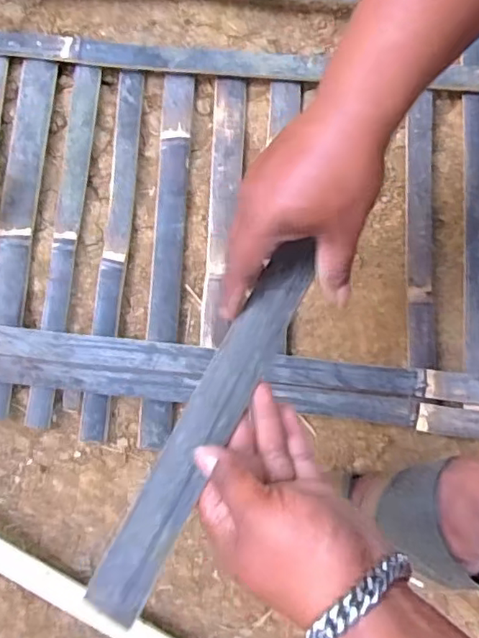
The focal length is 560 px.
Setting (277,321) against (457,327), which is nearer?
(277,321)

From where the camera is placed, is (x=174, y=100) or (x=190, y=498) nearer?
(x=190, y=498)

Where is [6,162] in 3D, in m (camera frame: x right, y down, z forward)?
(-0.249, -0.167, 0.581)

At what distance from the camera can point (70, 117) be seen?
22.49 inches

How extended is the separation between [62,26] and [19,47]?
6.4 cm

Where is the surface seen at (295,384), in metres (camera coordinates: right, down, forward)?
(0.052, 0.061, 0.543)

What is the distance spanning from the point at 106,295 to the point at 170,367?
10.0cm

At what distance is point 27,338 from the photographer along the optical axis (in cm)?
53.6

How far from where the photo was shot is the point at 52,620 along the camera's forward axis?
54.2 cm

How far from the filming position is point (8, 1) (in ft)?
1.97

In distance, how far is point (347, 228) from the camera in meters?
0.35

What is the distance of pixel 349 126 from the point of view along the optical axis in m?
0.32

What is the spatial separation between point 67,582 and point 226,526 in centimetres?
25.5

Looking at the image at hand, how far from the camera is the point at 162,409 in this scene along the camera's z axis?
558 mm

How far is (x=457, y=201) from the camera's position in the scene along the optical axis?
584 mm

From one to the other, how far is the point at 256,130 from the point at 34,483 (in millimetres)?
422

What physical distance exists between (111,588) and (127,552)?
0.02 meters

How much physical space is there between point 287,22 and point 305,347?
14.07 inches

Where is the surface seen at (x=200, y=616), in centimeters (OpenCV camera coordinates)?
(-3.7, 27.2, 54.8)

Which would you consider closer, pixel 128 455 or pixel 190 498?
pixel 190 498

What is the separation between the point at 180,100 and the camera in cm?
58.2
